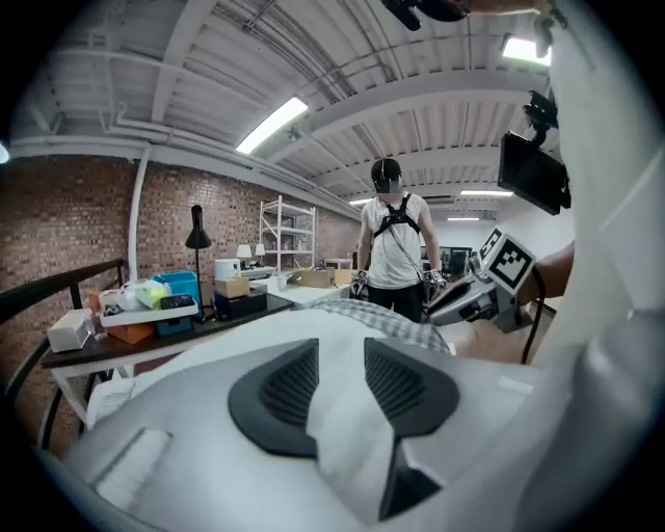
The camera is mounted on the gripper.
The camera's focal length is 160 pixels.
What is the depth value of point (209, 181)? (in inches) 79.6
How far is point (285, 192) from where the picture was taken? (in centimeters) 334.4
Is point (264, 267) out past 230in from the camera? no
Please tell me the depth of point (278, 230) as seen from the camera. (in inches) 100.9
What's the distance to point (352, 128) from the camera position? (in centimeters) 202.9
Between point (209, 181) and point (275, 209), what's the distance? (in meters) 1.300
